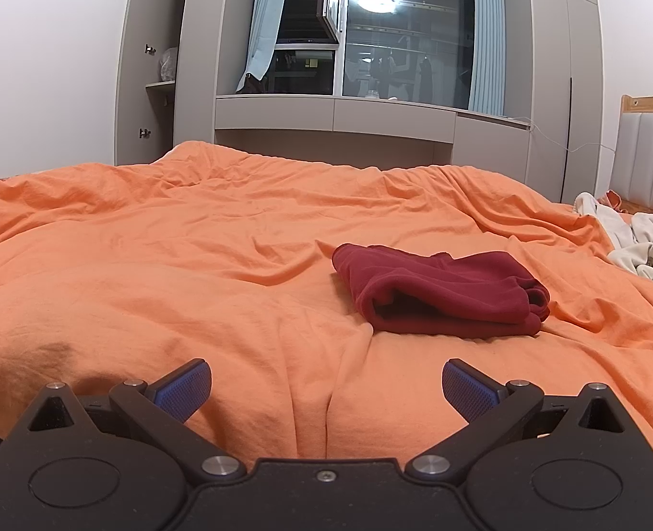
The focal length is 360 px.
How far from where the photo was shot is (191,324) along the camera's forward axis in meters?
0.229

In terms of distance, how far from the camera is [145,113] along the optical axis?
6.512 feet

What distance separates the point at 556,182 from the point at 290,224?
1.841 meters

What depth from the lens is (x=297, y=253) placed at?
60.1 centimetres

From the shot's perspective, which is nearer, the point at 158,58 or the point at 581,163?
the point at 581,163

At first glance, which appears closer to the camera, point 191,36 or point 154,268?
point 154,268

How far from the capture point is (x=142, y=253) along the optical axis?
21.87 inches

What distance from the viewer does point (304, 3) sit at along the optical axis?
2.156 meters

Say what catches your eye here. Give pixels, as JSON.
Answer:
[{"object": "orange duvet", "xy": [155, 257]}]

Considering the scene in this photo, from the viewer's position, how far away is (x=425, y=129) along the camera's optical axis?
1838 mm

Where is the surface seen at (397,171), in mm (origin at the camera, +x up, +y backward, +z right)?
(305, -1126, 232)

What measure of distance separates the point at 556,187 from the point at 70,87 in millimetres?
2782

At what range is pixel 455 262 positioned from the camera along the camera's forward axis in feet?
1.761

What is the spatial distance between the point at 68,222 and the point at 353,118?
1618 mm

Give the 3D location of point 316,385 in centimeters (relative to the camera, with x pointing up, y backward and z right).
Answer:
(-7.1, -20.5, -0.6)

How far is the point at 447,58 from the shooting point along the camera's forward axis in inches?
96.23

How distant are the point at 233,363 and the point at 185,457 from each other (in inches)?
6.04
